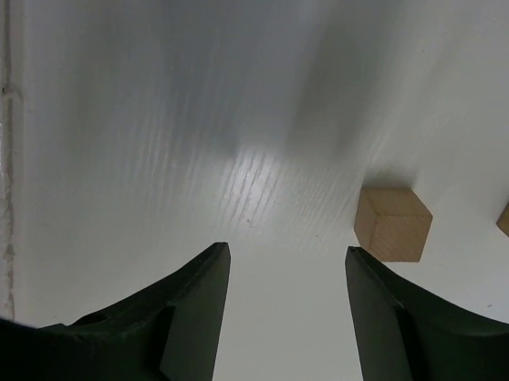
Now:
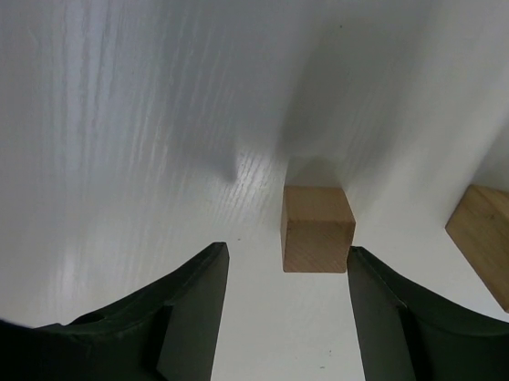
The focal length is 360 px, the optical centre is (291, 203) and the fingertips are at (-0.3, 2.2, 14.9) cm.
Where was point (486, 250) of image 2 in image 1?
out of view
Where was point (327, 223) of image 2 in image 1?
[410, 217]
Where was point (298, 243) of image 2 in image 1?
[383, 235]
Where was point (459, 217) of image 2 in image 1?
out of view
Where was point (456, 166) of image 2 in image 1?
out of view
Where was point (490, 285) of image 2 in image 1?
out of view
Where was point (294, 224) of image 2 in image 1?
[381, 218]
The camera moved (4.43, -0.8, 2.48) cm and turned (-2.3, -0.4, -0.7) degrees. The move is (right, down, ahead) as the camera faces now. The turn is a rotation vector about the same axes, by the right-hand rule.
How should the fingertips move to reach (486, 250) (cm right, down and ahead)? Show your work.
Same point in image 1: out of view, so can't triangulate
Depth by eye ≈ 16.2 cm
Right of the camera = (x - centre x) * depth / focal length = (486 - 291) * 16.2 / 360 = 8.8 cm
Down from the camera = (y - centre y) * depth / focal length = (250 - 203) * 16.2 / 360 = 2.1 cm
Offset = (right, down, depth) - fingertips = (8.8, 2.1, 16.2) - (-0.3, 2.2, 14.9) = (9.1, -0.1, 1.3) cm
If I closed now, would that point be between the fingertips? no
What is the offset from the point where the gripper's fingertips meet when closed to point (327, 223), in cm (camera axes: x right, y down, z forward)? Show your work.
Same point in image 1: (410, 217)
Lens distortion: small
Corrected for the turn = (410, 217) rotated by (2.3, 0.4, 0.7) degrees = (413, 204)
Disparity in x = 413 - 327 = 86 px
Pixels from centre = 413 - 291 = 122 px
Depth = (focal length * move right - pixels from centre * move ahead) / disparity = (360 * 4.43 - 122 * 2.48) / 86 = (1594.8 - 302.56) / 86 = 1292.24 / 86 = 15.0 cm
Right of the camera = (x - centre x) * depth / focal length = (327 - 291) * 15.0 / 360 = 1.5 cm
Down from the camera = (y - centre y) * depth / focal length = (223 - 203) * 15.0 / 360 = 0.8 cm
Offset = (right, down, depth) - fingertips = (1.5, 0.8, 15.0) - (-0.3, 2.2, 14.9) = (1.8, -1.4, 0.1) cm
If I closed now, would that point be between the fingertips? maybe
